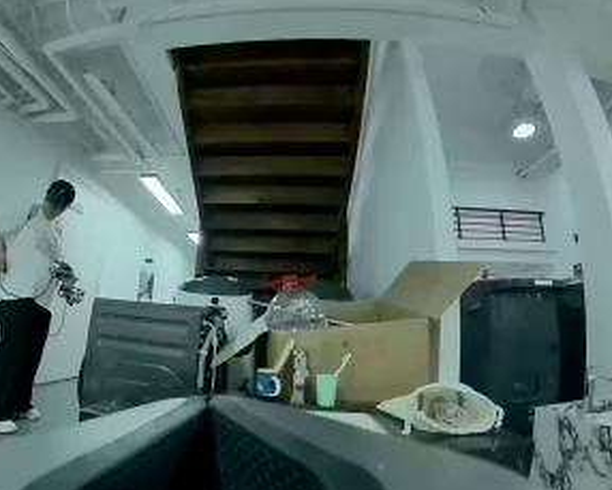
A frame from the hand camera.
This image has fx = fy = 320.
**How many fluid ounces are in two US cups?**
Two US cups hold 16 US fluid ounces.

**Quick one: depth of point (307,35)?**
Estimated at 1.67 meters.

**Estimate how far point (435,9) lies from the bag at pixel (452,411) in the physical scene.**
Straight line: 1.85 meters.

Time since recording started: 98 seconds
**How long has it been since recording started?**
98 seconds

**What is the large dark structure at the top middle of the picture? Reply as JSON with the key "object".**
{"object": "staircase"}

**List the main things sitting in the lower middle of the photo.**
Open cardboard box, clear plastic bag, blue and white mug, small pale figure-like object, green cup, cloth drawstring bag

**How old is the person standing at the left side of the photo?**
Can't tell from the photo

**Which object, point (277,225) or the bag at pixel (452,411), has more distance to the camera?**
It's point (277,225).

